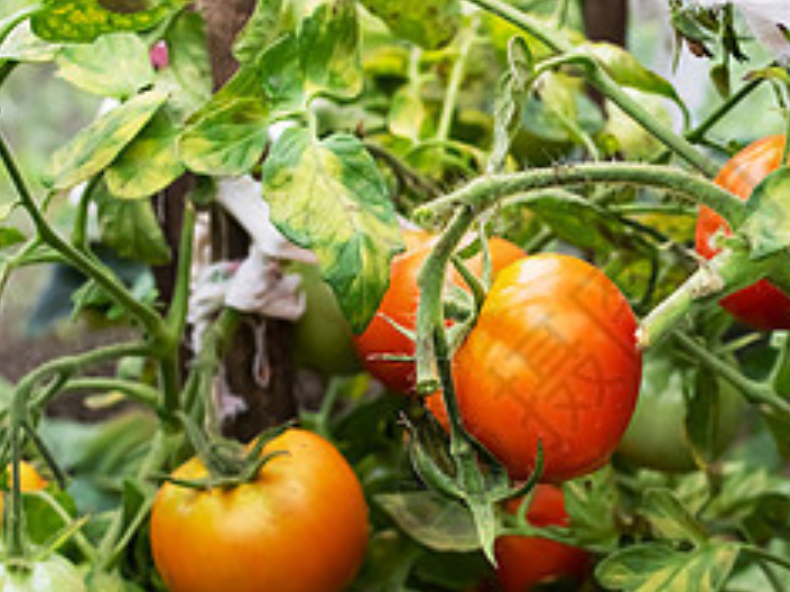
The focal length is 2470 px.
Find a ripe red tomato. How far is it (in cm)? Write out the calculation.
Location: (549, 368)
Opposite edges: (526, 475), (566, 257)
Size in the image = √((566 - 526)² + (475 - 257)²) = 222 px
True size ≈ 6.7 cm
Depth = focal length · true size / size in the image = 2470 · 6.7 / 222 = 74.5 cm
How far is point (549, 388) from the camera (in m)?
0.737
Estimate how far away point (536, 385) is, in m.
0.735
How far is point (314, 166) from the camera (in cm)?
74.8
